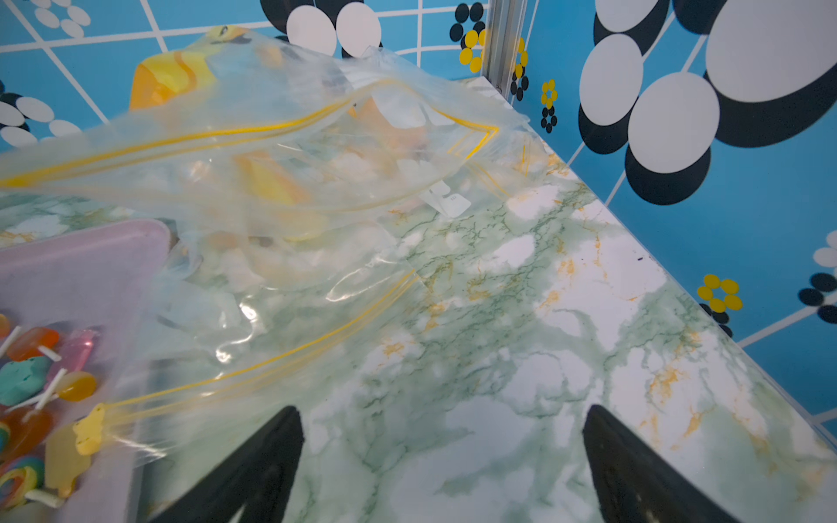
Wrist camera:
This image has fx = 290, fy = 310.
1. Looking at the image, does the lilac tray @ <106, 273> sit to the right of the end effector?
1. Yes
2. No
2
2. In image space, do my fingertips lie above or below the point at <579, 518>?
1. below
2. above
2
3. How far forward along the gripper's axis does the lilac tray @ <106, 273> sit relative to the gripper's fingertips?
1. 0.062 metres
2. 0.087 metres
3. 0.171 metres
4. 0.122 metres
4
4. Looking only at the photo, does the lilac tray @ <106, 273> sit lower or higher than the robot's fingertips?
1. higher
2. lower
1
